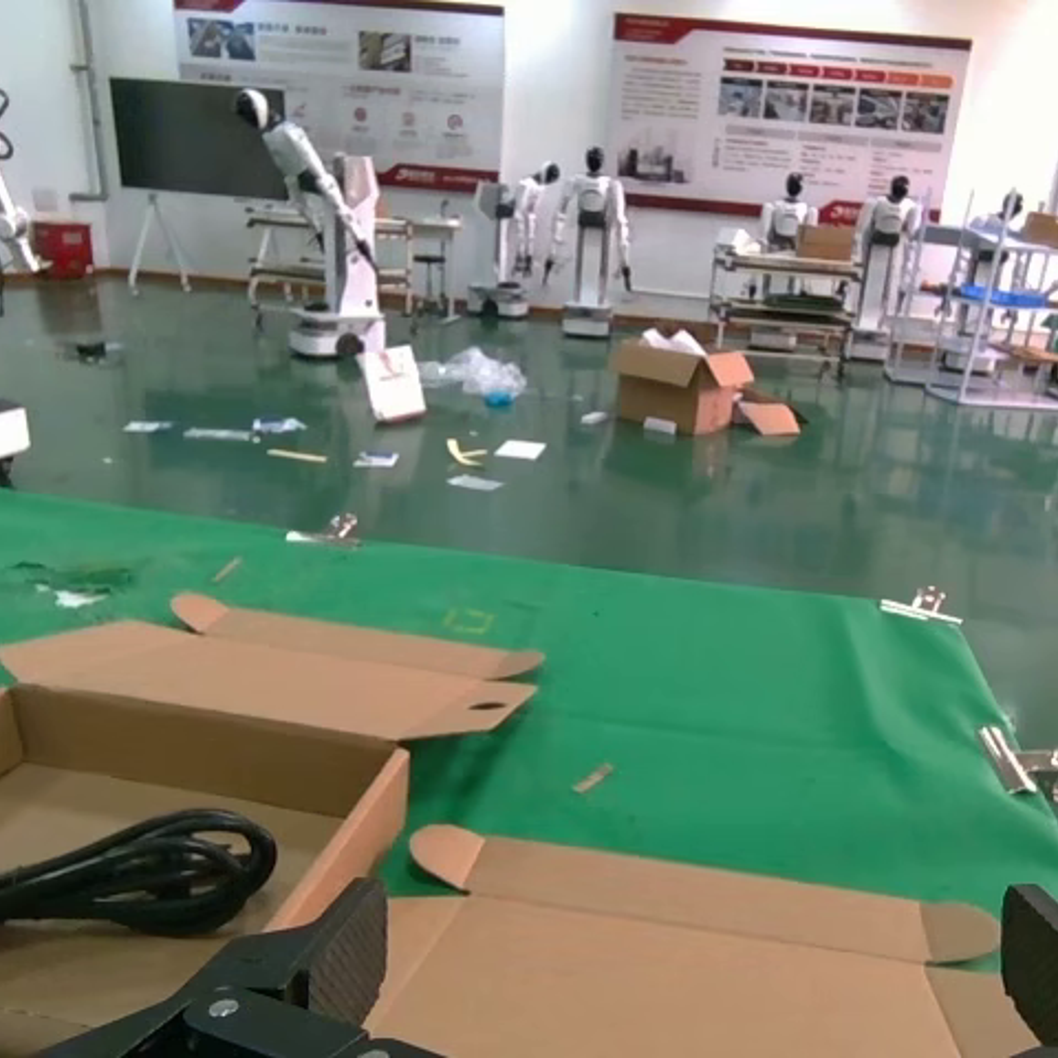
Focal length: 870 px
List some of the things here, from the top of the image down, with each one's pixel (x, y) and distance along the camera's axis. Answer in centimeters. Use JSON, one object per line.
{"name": "red and white poster", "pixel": [413, 87], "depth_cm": 685.6}
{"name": "red and white poster", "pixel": [708, 115], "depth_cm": 670.2}
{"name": "black display screen", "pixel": [170, 135], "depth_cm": 677.3}
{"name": "white humanoid robot", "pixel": [598, 199], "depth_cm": 694.7}
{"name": "white humanoid robot", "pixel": [340, 206], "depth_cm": 525.7}
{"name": "white humanoid robot", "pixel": [514, 212], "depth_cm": 706.0}
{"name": "white humanoid robot", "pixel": [887, 223], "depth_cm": 662.2}
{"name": "brown cardboard box", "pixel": [818, 241], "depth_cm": 682.2}
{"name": "red box", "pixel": [65, 247], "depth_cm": 698.7}
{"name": "metal frame cart", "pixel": [832, 327], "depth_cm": 666.3}
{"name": "clear plastic bag", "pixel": [479, 373], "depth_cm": 515.7}
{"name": "brown cardboard box", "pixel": [688, 391], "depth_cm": 441.1}
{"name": "brown cardboard box", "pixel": [547, 951], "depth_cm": 41.2}

